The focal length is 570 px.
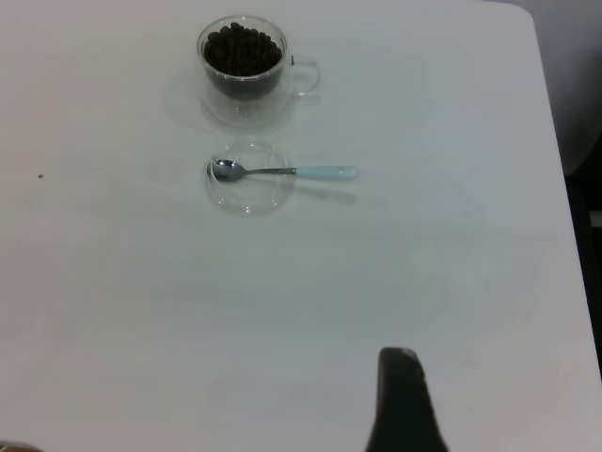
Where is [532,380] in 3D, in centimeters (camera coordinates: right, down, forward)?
(19.3, 12.2, 47.2)

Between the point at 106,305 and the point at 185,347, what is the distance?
78mm

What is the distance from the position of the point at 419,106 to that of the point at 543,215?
169 mm

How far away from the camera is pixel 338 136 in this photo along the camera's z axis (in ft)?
1.935

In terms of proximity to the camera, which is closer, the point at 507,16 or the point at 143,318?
the point at 143,318

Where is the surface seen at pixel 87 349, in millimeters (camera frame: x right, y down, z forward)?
(-169, 96, 467)

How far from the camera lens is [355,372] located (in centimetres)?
46.8

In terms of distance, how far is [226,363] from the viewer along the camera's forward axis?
46.7 centimetres

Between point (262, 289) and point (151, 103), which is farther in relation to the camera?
point (151, 103)

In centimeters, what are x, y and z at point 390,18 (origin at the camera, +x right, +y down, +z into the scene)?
(11.2, -25.1, 67.9)

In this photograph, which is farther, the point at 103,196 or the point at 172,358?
the point at 103,196

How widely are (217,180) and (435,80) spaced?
10.59 inches

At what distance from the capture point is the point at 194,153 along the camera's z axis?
569 mm

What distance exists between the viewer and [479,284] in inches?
20.20

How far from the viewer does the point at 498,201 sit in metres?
0.559

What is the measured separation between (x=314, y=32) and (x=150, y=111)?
21.2 cm

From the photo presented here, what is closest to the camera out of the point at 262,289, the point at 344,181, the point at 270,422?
the point at 270,422

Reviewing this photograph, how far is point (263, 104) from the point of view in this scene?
1.966ft

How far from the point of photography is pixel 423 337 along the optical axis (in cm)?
48.6

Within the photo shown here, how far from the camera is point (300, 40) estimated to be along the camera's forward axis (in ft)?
2.149

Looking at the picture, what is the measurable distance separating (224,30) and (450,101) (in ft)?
0.819

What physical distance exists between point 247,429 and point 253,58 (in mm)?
333

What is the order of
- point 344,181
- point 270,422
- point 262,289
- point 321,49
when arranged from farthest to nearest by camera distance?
1. point 321,49
2. point 344,181
3. point 262,289
4. point 270,422
